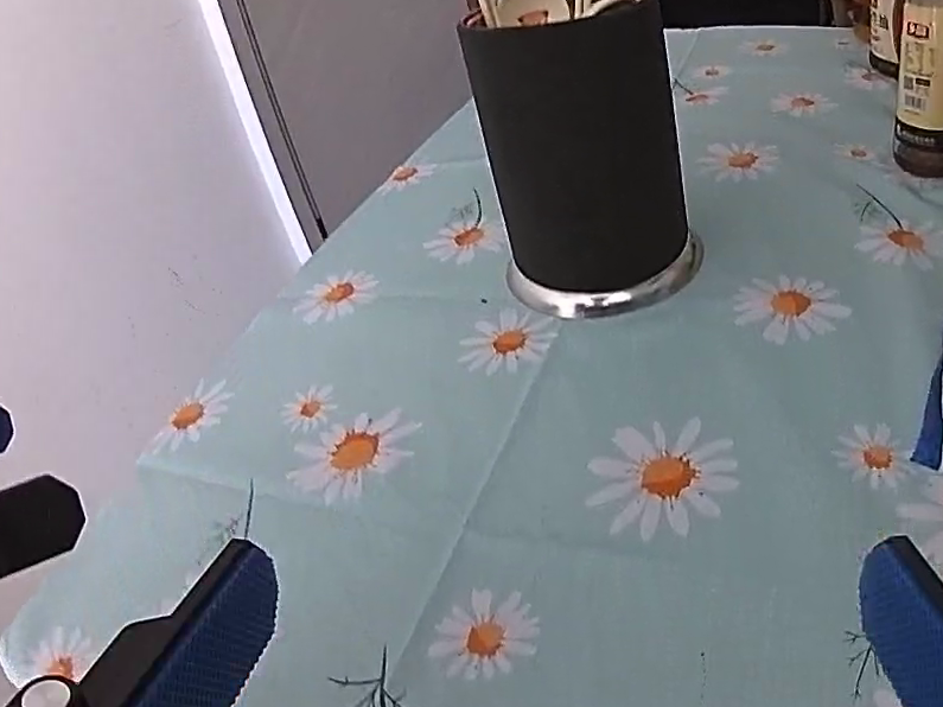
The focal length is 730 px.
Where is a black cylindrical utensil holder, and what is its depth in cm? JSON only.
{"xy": [574, 97], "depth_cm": 33.8}
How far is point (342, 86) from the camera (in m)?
1.62
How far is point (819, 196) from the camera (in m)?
0.47
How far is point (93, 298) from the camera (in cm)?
135.9
